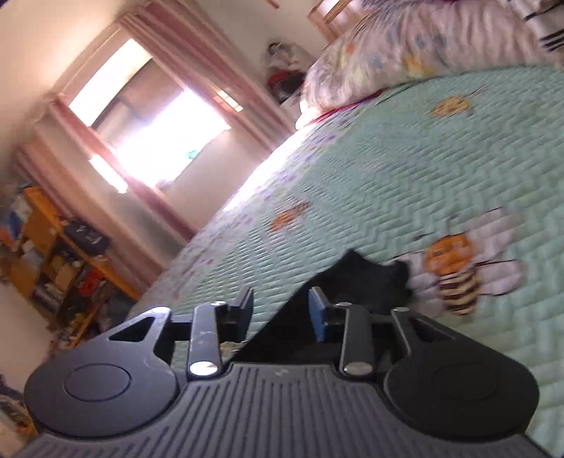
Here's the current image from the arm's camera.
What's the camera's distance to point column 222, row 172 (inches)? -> 88.9 in
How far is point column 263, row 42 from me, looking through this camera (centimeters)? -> 196.1 cm
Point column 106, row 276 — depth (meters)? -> 1.825 m
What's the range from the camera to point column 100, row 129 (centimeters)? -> 242.3 cm
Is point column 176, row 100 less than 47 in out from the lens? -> no
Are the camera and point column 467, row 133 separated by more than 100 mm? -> yes
